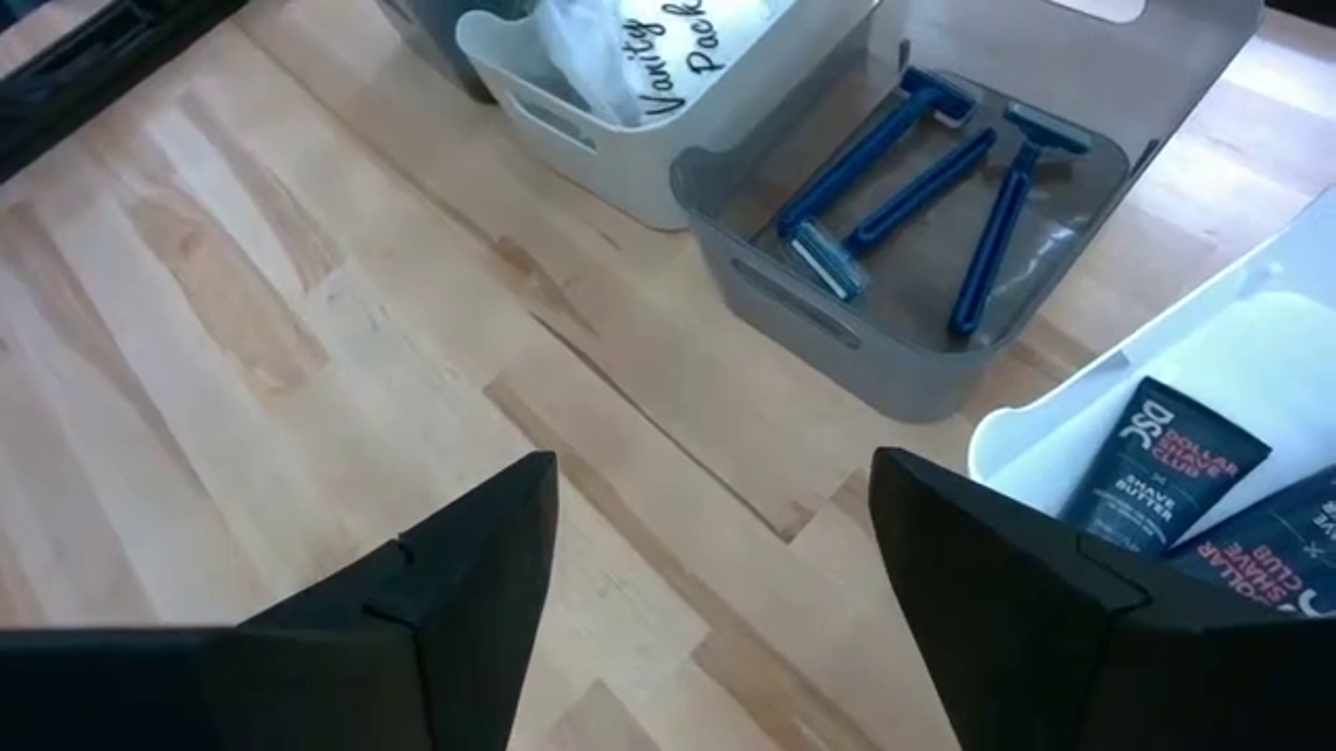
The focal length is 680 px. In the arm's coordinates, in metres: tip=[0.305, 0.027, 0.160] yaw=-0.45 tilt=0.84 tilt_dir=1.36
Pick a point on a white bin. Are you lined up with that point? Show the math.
White bin: at (1253, 313)
Spot straight below the gripper: (807, 609)
Error right in the image: about 0.185 m
Error up in the image: about 0.106 m
Image right, in the arm's axes = (cos(yaw), sin(yaw)) = (cos(-0.45), sin(-0.45)) = (0.900, -0.435)
Image up, in the arm's axes = (-sin(yaw), cos(yaw)) = (0.435, 0.900)
Move = error right * image right + error up * image up = 0.185 * (0.900, -0.435) + 0.106 * (0.435, 0.900) = (0.213, 0.015) m
Goal = tip + move = (0.305, 0.027) + (0.213, 0.015) = (0.518, 0.042) m
Distance to move = sqrt(0.213^2 + 0.015^2) = 0.214 m
Lined up (within 0.02 m)? 0.214 >= 0.02, so no
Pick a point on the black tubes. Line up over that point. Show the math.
Black tubes: at (1180, 470)
Spot straight below the gripper: (807, 609)
Error right in the image: about 0.136 m
Error up in the image: about 0.041 m
Image right, in the arm's axes = (cos(yaw), sin(yaw)) = (cos(-0.45), sin(-0.45)) = (0.900, -0.435)
Image up, in the arm's axes = (-sin(yaw), cos(yaw)) = (0.435, 0.900)
Move = error right * image right + error up * image up = 0.136 * (0.900, -0.435) + 0.041 * (0.435, 0.900) = (0.140, -0.022) m
Goal = tip + move = (0.305, 0.027) + (0.140, -0.022) = (0.445, 0.005) m
Distance to move = sqrt(0.140^2 + (-0.022)^2) = 0.142 m
Lined up already (within 0.02 m)? 0.142 >= 0.02, so no
